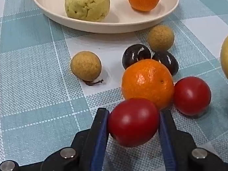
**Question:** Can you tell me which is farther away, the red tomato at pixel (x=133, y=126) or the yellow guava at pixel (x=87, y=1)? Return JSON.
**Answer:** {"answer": "yellow guava"}

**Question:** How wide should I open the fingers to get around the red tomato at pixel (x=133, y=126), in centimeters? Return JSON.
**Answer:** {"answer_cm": 3.1}

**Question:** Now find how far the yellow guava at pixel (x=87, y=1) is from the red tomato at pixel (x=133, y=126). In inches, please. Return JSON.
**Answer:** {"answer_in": 5.1}

